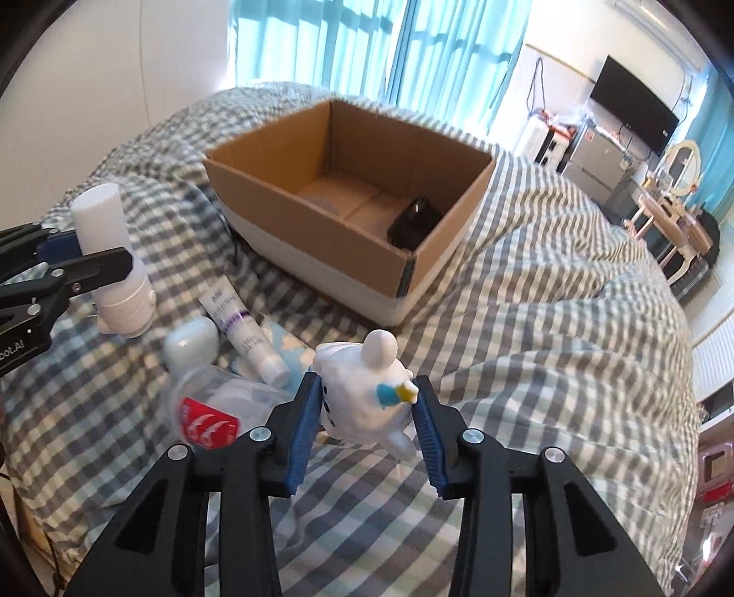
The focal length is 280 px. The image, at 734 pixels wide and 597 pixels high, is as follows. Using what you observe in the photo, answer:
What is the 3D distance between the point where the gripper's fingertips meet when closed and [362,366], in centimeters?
2.6

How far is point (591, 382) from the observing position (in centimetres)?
15.7

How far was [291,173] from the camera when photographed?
0.315 metres

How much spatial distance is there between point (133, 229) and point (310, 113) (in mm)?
234

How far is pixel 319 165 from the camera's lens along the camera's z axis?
0.346 m

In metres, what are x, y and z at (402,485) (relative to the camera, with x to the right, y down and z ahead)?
(0.017, 0.085, 0.116)

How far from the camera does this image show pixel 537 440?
0.130 meters

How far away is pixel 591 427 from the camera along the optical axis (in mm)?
129

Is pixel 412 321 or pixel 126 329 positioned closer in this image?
pixel 126 329

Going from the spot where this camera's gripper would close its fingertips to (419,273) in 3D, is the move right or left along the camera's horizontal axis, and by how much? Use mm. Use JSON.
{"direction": "right", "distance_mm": 33}

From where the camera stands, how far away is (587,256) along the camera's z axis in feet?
1.154

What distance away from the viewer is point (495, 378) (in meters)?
0.179

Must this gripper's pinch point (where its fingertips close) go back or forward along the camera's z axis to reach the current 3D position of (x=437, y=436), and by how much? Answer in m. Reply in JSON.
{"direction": "back", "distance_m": 0.051}

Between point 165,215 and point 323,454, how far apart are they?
25.6 centimetres

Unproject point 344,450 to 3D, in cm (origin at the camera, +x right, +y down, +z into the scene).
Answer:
(-1.4, 8.5, 15.5)

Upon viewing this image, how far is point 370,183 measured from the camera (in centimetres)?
35.5

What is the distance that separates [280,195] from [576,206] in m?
0.536

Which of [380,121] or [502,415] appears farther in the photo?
[380,121]

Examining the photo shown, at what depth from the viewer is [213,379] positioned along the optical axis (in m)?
0.159

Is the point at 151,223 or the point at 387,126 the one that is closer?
the point at 151,223

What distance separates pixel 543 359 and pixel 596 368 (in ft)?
0.171

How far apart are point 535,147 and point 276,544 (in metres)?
2.013

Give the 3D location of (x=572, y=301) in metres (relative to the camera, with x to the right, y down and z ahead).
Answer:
(0.227, -0.008, 0.251)

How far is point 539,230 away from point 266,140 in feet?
1.207

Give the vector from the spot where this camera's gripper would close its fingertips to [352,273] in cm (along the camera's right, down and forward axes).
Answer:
(-1.1, -6.0, 6.3)

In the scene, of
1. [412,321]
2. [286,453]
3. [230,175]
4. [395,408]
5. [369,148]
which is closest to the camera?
[286,453]

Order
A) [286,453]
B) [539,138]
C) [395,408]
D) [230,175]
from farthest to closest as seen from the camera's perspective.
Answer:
1. [539,138]
2. [230,175]
3. [395,408]
4. [286,453]
